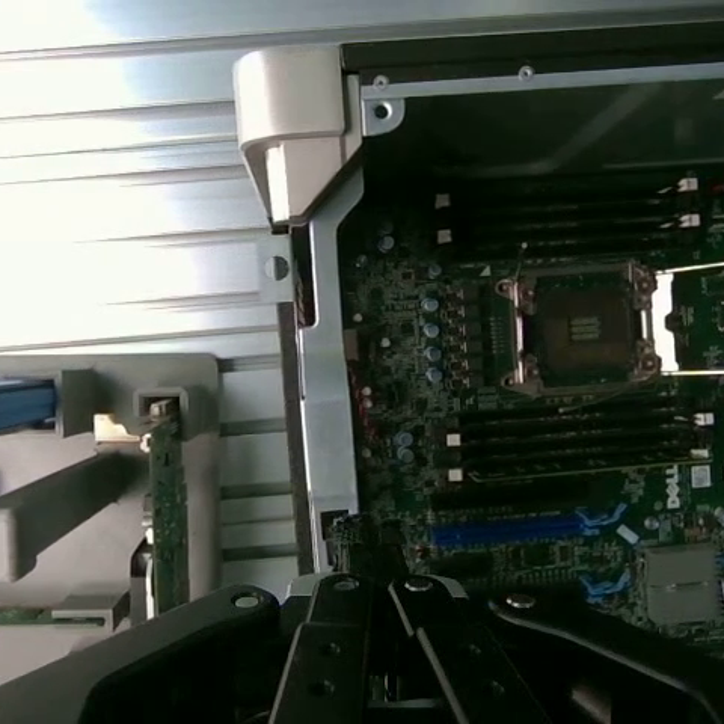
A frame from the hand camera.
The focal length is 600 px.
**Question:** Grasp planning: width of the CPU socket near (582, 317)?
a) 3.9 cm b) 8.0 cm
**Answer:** b

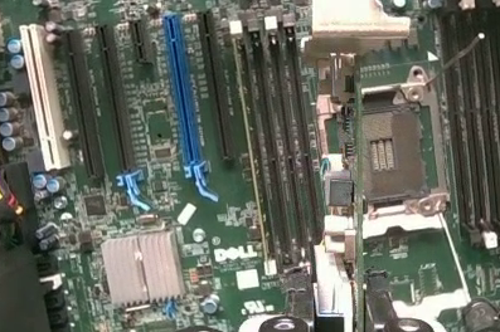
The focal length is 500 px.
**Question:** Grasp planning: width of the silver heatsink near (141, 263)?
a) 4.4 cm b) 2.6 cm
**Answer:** a

